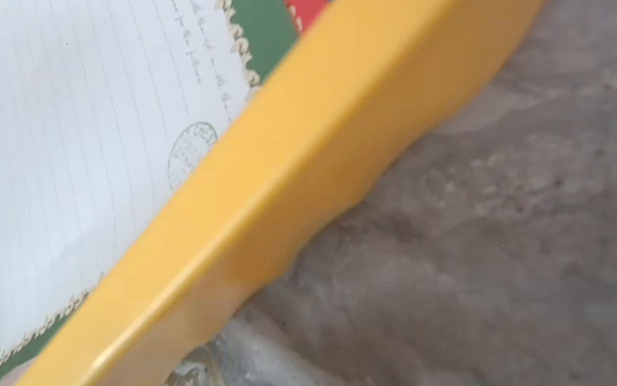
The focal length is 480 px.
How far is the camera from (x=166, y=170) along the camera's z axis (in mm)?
131

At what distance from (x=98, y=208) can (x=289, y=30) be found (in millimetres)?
76

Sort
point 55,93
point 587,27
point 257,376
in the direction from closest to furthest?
1. point 587,27
2. point 257,376
3. point 55,93

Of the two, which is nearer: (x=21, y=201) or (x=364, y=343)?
(x=364, y=343)

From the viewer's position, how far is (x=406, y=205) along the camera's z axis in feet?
0.368

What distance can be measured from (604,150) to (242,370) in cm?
8.6

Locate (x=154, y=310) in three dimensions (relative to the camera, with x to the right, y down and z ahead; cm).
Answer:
(-2.5, 1.7, 7.3)

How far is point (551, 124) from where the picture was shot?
103 mm

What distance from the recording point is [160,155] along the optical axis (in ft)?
0.432

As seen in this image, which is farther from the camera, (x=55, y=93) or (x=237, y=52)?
(x=55, y=93)

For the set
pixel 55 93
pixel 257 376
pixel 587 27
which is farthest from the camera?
pixel 55 93

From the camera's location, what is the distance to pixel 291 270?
0.122 metres

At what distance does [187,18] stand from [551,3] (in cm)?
8.3

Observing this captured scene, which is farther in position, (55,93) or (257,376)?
(55,93)

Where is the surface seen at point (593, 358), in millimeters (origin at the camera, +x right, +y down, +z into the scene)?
(44, 25, 97)

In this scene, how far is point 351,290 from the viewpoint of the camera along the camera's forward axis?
0.379 feet

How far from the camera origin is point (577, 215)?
0.328ft

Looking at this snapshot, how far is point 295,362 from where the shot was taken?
0.391ft

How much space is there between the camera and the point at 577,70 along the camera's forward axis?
102 mm

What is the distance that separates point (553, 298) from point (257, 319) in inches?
2.39

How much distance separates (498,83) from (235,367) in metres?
0.085

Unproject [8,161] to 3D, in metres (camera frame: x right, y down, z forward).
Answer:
(-0.118, -0.011, 0.165)

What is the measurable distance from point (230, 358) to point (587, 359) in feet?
0.238
